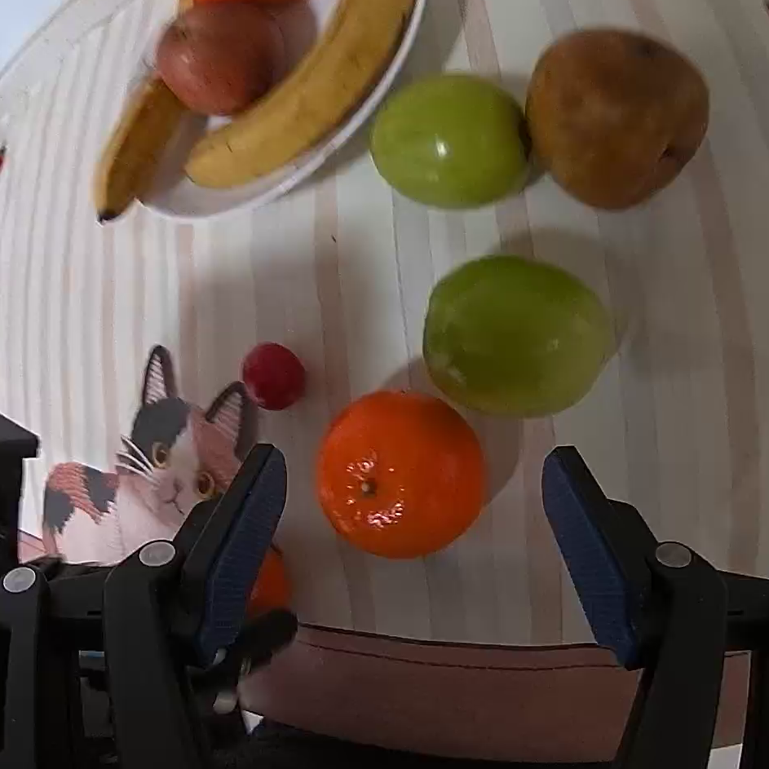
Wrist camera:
Question: Which is longer in reality, the rough brown pear or the small round red fruit at pixel x=274, y=375? Answer in JSON.
Answer: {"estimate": "rough brown pear"}

Question: Is the dull red apple farther from the camera than the rough brown pear? Answer farther if so, closer if not. Answer in JSON.
Answer: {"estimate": "farther"}

Question: If the robot picked up the small round red fruit at pixel x=274, y=375, would it need to carry it left or right to reach the oval white plate at pixel x=416, y=13? Answer in JSON.
Answer: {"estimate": "right"}

Question: If the rough brown pear were picked up and set down at the oval white plate at pixel x=416, y=13, which way would it have moved across the image: left or right? Answer in JSON.
Answer: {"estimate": "left"}

